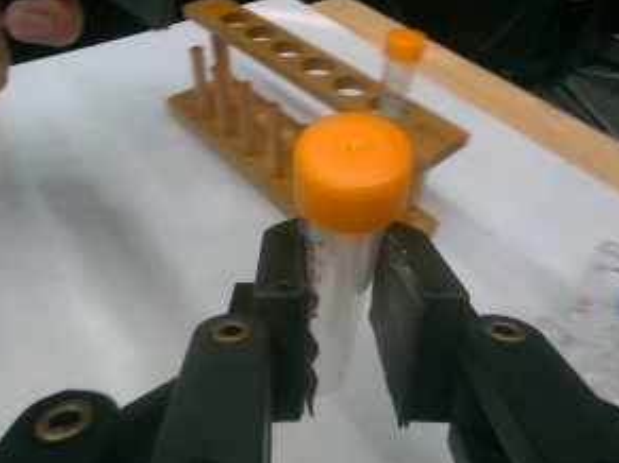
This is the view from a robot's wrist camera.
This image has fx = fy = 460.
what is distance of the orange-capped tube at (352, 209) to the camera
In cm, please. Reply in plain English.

Roughly 6.6 cm from the viewpoint.

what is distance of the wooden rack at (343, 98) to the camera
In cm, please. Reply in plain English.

Roughly 27.5 cm from the viewpoint.

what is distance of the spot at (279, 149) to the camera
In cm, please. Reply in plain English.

Roughly 31.2 cm from the viewpoint.

